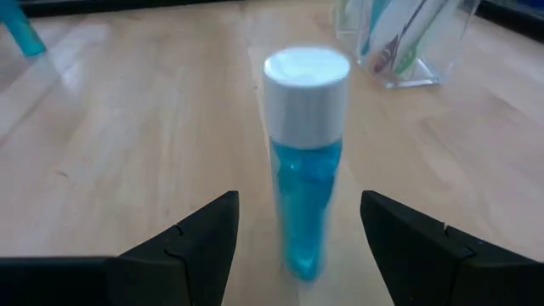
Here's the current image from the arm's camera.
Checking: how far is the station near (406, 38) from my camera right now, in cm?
The depth is 21.0 centimetres.
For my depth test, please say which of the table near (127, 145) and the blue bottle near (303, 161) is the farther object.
That would be the table.
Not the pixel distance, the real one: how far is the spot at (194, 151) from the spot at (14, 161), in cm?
My estimate is 12.2 centimetres.
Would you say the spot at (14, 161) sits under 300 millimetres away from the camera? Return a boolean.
true
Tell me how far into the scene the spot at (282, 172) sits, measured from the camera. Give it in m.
Its depth is about 0.084 metres.
